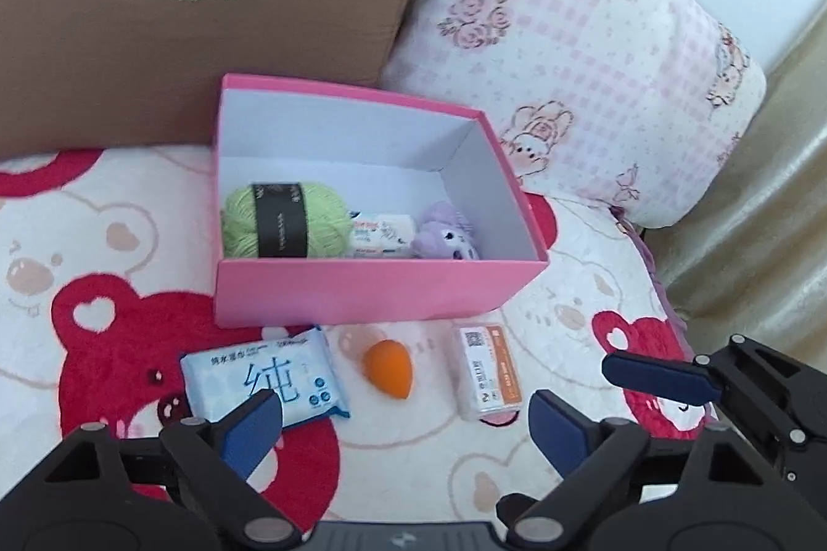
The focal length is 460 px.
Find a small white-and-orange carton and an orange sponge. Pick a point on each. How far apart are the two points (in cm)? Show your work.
Small white-and-orange carton: pixel (489, 373), depth ~ 41.6 cm
Orange sponge: pixel (390, 375), depth ~ 38.8 cm
Gap across the image ~ 9.1 cm
Depth gap = 41.6 - 38.8 = 2.8 cm
Distance = sqrt(gap across the image**2 + depth gap**2) = sqrt(9.1**2 + 2.8**2) = 9.5 cm
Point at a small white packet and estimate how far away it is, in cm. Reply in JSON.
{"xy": [385, 235], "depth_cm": 46.1}
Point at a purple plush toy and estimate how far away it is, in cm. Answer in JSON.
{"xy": [449, 238], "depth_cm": 46.9}
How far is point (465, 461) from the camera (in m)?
0.390
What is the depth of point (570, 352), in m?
0.505
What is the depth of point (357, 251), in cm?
44.6
